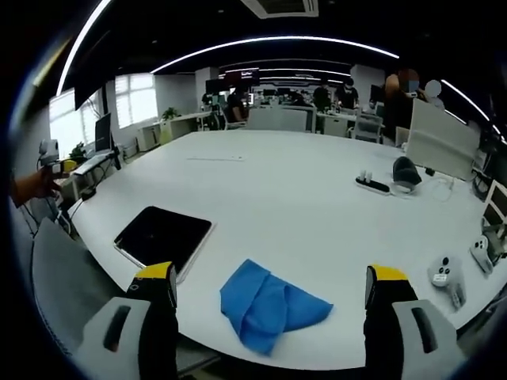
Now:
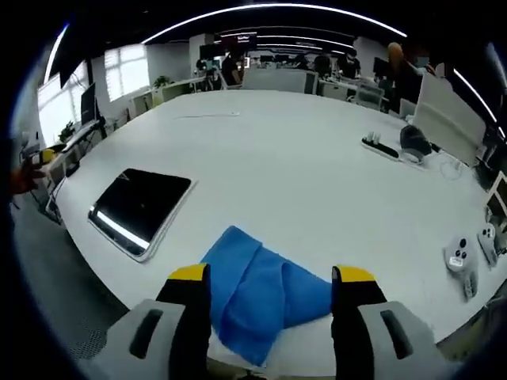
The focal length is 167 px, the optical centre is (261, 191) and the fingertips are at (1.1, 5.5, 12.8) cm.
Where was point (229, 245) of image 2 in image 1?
[245, 273]
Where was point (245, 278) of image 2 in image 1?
[258, 295]
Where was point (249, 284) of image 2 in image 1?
[261, 299]
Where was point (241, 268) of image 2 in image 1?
[255, 289]
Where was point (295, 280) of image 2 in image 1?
[294, 297]
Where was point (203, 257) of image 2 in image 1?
[226, 282]
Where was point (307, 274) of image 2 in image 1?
[304, 293]
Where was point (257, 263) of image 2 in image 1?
[266, 285]
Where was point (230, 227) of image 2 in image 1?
[246, 260]
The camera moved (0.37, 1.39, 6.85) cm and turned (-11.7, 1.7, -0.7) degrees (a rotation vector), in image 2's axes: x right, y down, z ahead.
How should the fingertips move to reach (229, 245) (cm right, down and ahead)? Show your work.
Match in image 1: (245, 273)
Lens distortion: small
Without the rotation = (245, 273) rotated by (11.7, -1.7, 0.7) degrees = (241, 234)
Parallax in x = 241 − 229 = 12 px
Pixels from centre = 241 − 261 = -20 px
Depth = (focal length × move right − pixels from centre × move ahead) ÷ parallax = (167 × 0.37 − (-20) × 6.85) ÷ 12 = (61.79 − (-137)) ÷ 12 = 198.79 ÷ 12 = 16.6 cm
Right of the camera ≈ -3.4 cm
Down from the camera ≈ 5.7 cm
From the fingertips = (right, down, depth) − fingertips = (-3.4, 5.7, 16.6) − (1.1, 5.5, 12.8) = (-4.5, 0.2, 3.8) cm
Would the fingertips close on that exact spot? no
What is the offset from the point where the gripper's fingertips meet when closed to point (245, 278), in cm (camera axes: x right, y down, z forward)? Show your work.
Match in image 1: (258, 295)
Lens distortion: too large to triangulate
Depth by eye ≈ 14.2 cm
Right of the camera ≈ -1.6 cm
Down from the camera ≈ 8.2 cm
From the fingertips = (right, down, depth) − fingertips = (-1.6, 8.2, 14.2) − (1.1, 5.5, 12.8) = (-2.7, 2.7, 1.4) cm
Would the fingertips close on that exact spot? no
